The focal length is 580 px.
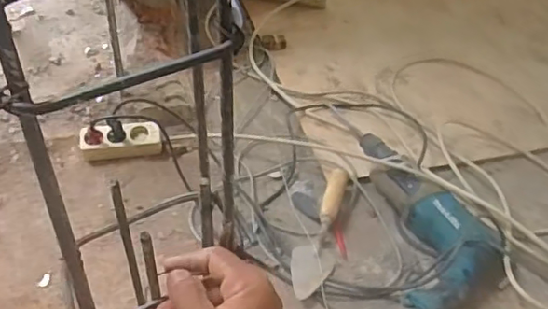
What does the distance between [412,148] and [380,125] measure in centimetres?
8.9

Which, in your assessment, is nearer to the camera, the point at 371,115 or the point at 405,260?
the point at 405,260

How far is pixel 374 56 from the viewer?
1.42 m

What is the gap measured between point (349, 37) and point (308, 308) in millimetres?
776

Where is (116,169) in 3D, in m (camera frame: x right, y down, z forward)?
(-0.307, 0.029, 1.117)

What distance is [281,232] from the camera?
1.04 metres

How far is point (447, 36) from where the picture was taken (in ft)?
4.81

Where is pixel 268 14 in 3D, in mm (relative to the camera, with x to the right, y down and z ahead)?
(-14, -367, 1504)

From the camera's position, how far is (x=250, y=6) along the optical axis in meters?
1.53

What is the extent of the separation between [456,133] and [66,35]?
36.45 inches

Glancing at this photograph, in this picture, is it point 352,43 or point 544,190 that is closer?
point 544,190

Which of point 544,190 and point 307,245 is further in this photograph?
point 544,190

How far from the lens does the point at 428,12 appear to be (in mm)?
1520

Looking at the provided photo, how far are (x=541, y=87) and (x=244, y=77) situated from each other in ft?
2.27

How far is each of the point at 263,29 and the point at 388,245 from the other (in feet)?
2.23

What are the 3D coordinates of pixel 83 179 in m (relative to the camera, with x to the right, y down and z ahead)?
(-0.363, 0.048, 1.094)

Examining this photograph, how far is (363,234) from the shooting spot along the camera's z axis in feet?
3.44

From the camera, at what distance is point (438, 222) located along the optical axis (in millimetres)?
1010

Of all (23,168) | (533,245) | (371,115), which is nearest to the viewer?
(533,245)

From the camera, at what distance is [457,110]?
129.2 cm

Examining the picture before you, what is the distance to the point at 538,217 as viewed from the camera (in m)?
1.09

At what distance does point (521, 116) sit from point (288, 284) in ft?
2.25

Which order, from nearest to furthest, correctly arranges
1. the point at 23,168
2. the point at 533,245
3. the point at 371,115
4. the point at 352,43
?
the point at 533,245
the point at 23,168
the point at 371,115
the point at 352,43
